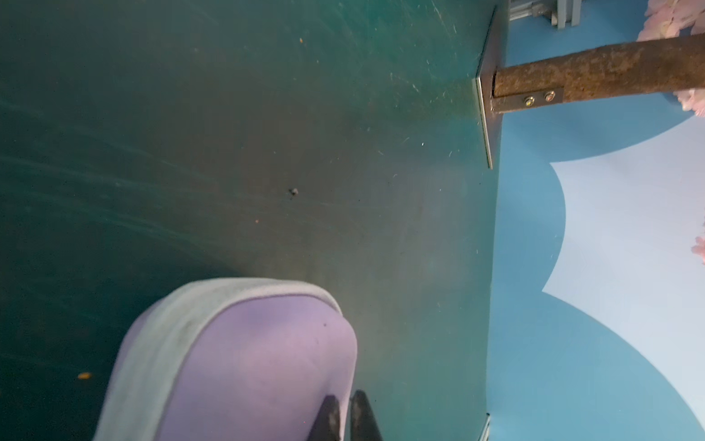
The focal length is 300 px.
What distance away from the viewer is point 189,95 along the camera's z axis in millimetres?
79

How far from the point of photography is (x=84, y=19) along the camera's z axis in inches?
2.37

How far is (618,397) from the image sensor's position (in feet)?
1.624

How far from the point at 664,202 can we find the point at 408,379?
1.616ft

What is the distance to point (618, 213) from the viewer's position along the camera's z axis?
18.90 inches

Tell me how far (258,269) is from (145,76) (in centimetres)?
6.0

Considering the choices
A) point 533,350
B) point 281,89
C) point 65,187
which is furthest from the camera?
point 533,350

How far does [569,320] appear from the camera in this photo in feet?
1.699

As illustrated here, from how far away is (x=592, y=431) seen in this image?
1.691 feet

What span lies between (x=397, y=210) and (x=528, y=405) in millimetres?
563

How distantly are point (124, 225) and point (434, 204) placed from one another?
0.724 feet

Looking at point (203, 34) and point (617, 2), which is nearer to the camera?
point (203, 34)

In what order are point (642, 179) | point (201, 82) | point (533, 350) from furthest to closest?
1. point (533, 350)
2. point (642, 179)
3. point (201, 82)

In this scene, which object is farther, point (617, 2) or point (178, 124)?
point (617, 2)

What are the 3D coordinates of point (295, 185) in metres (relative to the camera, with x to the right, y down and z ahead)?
(-0.022, -0.012, 0.115)

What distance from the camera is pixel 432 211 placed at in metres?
0.250

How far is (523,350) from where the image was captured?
0.552m

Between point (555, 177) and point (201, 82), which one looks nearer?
point (201, 82)

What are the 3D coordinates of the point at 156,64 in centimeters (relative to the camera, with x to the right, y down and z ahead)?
(-4.7, -3.5, 7.1)

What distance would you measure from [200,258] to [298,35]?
0.081 meters

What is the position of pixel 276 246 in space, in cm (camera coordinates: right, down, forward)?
(-2.8, 0.9, 10.8)

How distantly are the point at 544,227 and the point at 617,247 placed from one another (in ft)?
0.329

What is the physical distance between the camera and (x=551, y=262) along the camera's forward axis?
52.3cm
